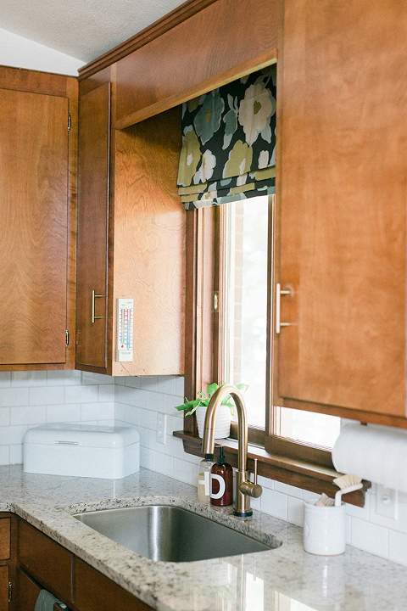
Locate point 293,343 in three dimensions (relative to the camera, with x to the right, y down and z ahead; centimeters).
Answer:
(22, 9, 155)

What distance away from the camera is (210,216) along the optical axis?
2.58 metres

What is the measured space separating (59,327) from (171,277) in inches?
21.7

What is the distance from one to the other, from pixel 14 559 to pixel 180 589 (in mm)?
1108

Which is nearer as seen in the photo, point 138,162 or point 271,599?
point 271,599

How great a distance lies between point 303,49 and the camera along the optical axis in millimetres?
1552

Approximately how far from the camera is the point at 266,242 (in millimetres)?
2311

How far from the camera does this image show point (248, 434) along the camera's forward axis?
235cm

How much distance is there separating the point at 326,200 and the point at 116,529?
144 cm

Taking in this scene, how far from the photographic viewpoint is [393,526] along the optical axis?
1683 mm

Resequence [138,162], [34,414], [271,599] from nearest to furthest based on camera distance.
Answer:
[271,599], [138,162], [34,414]

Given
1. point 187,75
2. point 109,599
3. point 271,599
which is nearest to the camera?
point 271,599

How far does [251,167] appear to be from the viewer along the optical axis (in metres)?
2.19

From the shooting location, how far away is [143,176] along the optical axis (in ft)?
8.43

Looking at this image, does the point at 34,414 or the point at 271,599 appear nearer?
the point at 271,599

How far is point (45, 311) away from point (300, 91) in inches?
62.5

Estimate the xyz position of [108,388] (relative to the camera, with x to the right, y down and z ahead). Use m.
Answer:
(-0.47, 0.41, 3.21)

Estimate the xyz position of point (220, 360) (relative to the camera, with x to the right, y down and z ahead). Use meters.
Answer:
(0.06, 0.21, 2.54)

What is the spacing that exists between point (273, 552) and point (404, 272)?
34.6 inches

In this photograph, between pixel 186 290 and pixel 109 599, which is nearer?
pixel 109 599

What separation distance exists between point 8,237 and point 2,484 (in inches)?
39.1

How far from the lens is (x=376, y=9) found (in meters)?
1.34

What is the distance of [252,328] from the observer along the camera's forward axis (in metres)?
2.37
